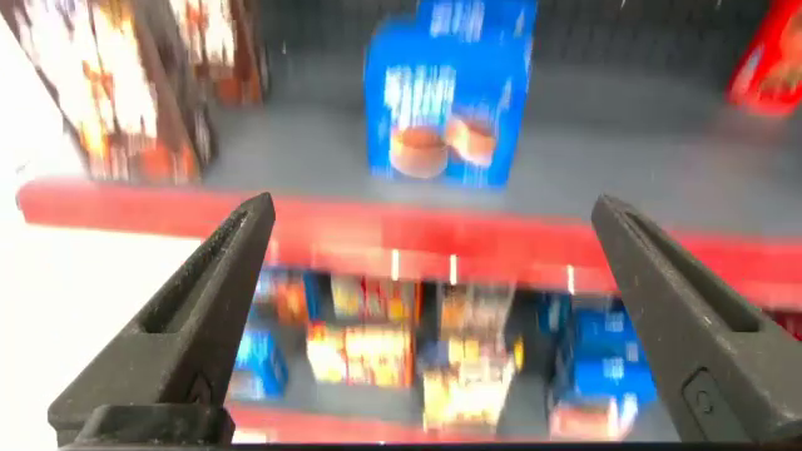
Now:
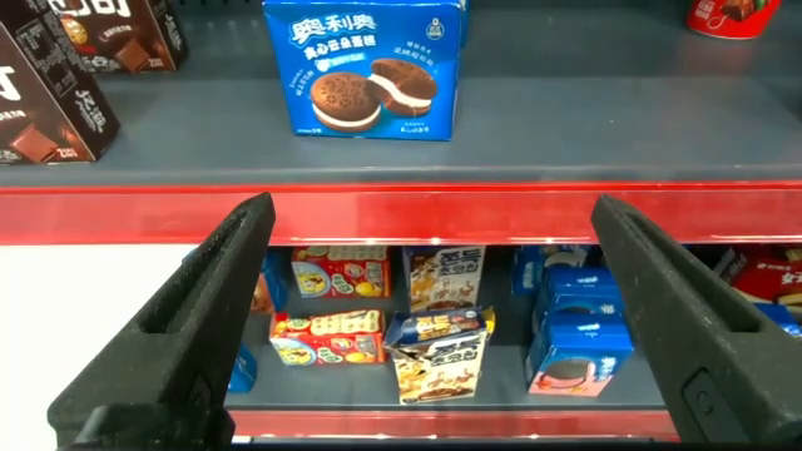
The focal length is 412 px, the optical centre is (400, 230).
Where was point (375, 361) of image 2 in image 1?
[402, 380]
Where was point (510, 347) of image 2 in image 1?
[534, 383]
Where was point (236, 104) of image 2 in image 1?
[317, 139]
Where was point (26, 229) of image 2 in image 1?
[139, 231]
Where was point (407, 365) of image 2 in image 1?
[435, 385]
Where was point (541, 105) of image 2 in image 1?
[586, 162]
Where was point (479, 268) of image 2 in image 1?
[508, 302]
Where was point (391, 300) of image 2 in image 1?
[420, 323]
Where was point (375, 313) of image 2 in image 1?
[406, 333]
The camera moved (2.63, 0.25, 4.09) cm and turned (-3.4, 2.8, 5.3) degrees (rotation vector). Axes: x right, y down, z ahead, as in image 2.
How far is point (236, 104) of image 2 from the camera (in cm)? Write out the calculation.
In image 1: (317, 139)
Lens distortion: small
With the camera's turn undone = (317, 139) rotated by (3.4, -2.8, -5.3) degrees = (285, 121)
Disparity in x = 285 − 236 = 49 px
Pixels from centre = 285 − 400 = -115 px
Depth = (focal length × move right − pixels from centre × move ahead) ÷ disparity = (412 × 2.63 − (-115) × 4.09) ÷ 49 = (1083.56 − (-470.35)) ÷ 49 = 1553.91 ÷ 49 = 31.7 cm
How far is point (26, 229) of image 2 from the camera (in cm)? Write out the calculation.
In image 1: (139, 231)
Lens distortion: small
With the camera's turn undone = (139, 231) rotated by (3.4, -2.8, -5.3) degrees = (110, 232)
Disparity in x = 110 − 26 = 84 px
Pixels from centre = 110 − 400 = -290 px
Depth = (focal length × move right − pixels from centre × move ahead) ÷ disparity = (412 × 2.63 − (-290) × 4.09) ÷ 84 = (1083.56 − (-1186.1)) ÷ 84 = 2269.66 ÷ 84 = 27.0 cm
